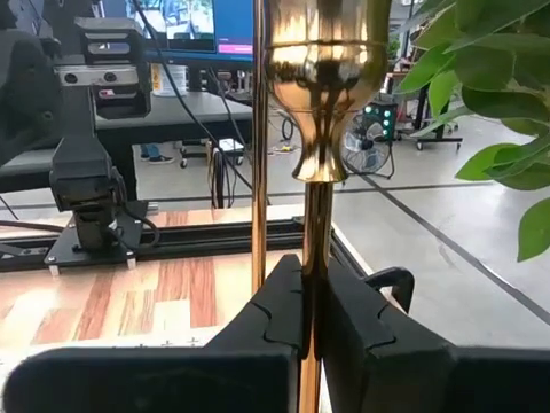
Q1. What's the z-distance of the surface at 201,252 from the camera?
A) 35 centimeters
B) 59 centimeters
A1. B)

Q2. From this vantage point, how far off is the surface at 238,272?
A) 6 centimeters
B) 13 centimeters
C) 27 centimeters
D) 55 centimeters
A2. D)

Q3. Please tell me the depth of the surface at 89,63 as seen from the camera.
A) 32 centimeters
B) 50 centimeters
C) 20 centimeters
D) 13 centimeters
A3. C)

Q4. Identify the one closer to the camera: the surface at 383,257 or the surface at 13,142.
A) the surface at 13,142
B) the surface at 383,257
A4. A)

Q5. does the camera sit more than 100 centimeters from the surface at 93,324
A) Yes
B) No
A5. B)

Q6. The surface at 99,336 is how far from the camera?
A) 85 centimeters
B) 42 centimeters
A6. B)

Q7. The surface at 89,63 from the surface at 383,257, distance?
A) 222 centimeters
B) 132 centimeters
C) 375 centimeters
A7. A)

